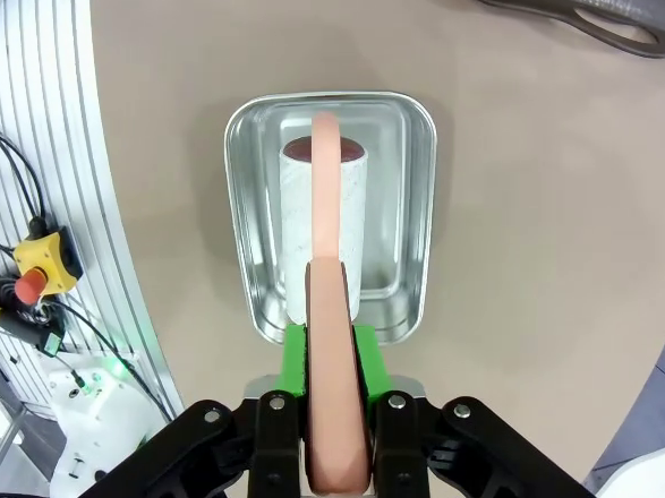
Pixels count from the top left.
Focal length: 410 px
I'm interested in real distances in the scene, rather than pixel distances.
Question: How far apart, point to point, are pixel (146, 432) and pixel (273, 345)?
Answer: ~44.0 centimetres.

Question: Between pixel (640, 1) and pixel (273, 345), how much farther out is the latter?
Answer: ~16.2 centimetres.

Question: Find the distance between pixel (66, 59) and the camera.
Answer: ~38.2 centimetres.

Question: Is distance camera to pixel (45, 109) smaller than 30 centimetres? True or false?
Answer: False.

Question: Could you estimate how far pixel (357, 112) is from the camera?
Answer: ~27.9 centimetres.

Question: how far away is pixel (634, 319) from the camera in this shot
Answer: ~36.6 centimetres.

